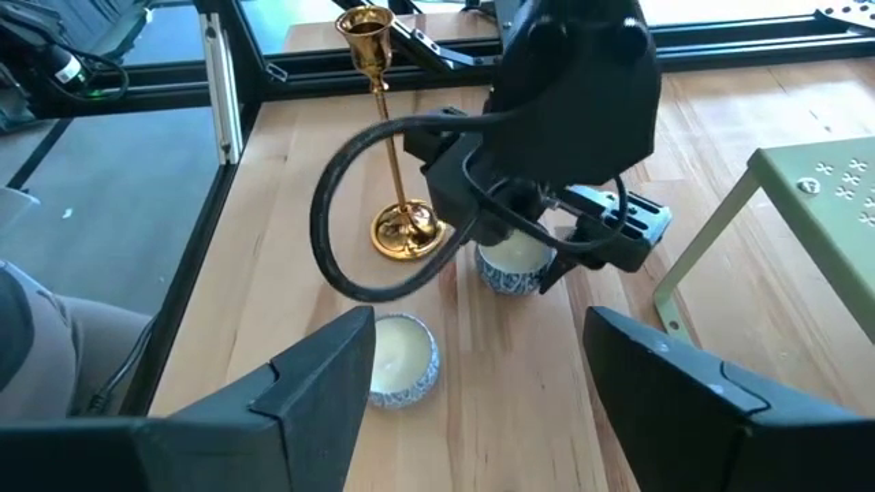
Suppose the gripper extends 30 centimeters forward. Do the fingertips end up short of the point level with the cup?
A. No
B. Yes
A.
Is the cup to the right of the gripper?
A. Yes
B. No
A.
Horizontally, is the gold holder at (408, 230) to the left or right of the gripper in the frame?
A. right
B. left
B.
